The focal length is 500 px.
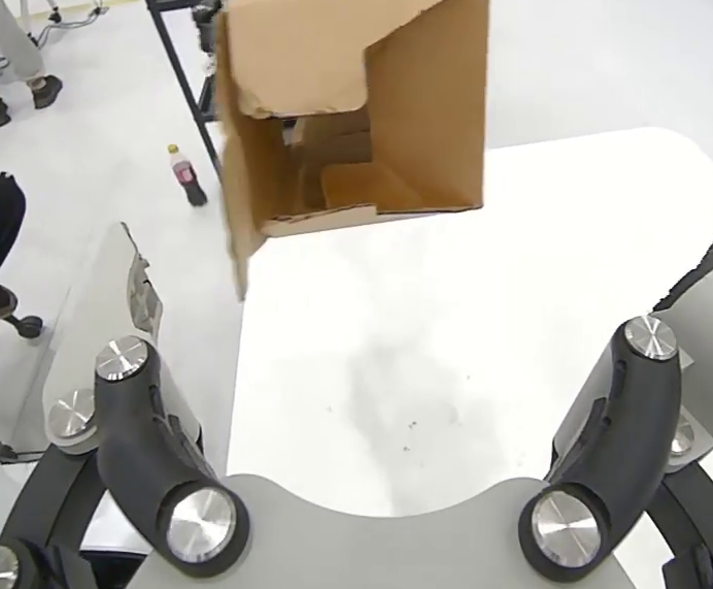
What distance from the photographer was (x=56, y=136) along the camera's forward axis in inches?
85.48

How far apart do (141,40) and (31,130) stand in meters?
0.85

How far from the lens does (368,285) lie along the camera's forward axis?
54.7 centimetres

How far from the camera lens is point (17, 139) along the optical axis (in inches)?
87.19

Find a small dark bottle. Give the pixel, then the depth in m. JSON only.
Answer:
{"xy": [190, 178], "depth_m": 1.663}

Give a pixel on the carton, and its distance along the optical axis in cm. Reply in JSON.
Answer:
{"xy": [406, 70], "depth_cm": 15.5}

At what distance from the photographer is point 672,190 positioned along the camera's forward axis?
21.67 inches

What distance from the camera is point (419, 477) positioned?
0.43m

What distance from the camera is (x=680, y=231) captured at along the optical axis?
51.6cm

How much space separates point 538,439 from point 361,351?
0.18 meters

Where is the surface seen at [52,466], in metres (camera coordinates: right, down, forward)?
(-0.048, 0.026, 0.086)

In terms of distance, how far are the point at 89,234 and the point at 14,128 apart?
1024 millimetres

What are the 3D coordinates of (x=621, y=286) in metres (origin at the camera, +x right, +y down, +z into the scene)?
(0.260, 0.000, 0.492)

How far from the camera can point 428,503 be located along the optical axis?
41.5 cm

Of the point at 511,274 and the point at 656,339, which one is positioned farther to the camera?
the point at 511,274

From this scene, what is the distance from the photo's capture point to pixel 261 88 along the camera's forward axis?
141mm

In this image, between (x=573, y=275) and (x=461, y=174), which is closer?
(x=461, y=174)

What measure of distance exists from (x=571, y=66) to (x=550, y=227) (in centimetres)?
174.2

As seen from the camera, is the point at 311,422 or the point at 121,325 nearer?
the point at 121,325
